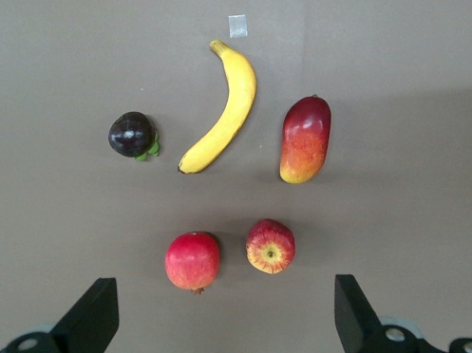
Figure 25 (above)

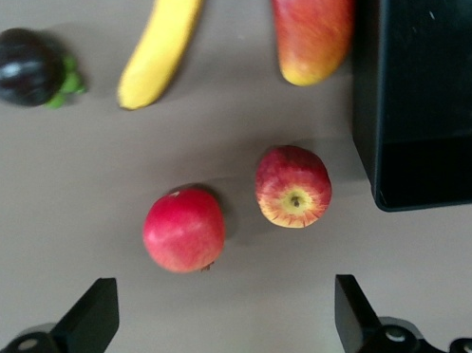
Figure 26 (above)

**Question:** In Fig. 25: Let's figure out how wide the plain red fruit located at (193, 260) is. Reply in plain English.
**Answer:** Looks like 3.0 inches.

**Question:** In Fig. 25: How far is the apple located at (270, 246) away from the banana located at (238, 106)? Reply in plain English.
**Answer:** About 7.5 inches.

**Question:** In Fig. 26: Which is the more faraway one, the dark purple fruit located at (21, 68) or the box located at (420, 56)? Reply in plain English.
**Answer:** The farther one is the box.

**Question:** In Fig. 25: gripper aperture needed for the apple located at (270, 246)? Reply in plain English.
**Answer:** I'd put it at 2.6 inches.

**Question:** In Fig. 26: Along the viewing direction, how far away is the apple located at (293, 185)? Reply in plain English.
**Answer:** Looks like 12.2 inches.

